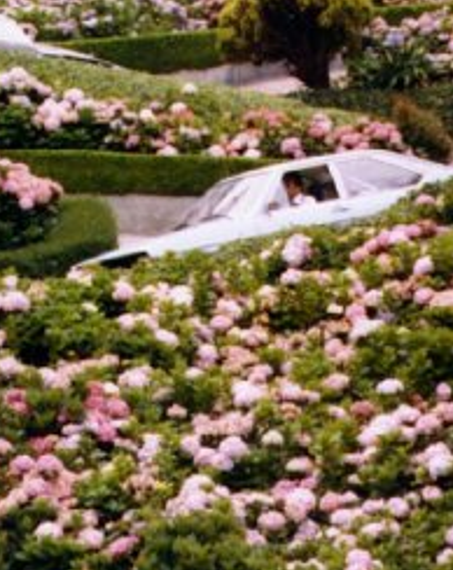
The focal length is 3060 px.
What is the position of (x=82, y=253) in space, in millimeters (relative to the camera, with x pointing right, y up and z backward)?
(-1269, 278, -27068)

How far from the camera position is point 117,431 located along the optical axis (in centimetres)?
1992

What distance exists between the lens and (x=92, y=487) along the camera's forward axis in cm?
1884

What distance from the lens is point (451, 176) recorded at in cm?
2439

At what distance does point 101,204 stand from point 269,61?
34.1ft

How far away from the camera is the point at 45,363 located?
21.9 metres

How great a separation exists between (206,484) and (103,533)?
718mm

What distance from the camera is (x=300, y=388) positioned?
67.6 feet

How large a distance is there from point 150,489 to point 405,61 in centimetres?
1954

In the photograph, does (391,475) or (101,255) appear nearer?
(391,475)

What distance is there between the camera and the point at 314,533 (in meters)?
18.2

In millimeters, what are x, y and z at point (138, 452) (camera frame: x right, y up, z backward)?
(-558, -1062, -19554)

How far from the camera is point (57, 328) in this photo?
22.0 meters

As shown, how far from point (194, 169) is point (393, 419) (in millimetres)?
12055

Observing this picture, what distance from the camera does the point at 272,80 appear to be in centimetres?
4166

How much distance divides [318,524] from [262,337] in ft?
12.3

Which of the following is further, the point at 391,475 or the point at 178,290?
the point at 178,290

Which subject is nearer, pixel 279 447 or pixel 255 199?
pixel 279 447

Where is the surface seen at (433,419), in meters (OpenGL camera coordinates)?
(1.30, -0.85, -19.42)

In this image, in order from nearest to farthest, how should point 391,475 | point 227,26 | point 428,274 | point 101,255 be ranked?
point 391,475 < point 428,274 < point 101,255 < point 227,26

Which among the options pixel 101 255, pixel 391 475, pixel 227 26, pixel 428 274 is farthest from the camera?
pixel 227 26

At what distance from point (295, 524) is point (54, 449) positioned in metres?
1.98

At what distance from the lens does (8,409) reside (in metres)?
20.0
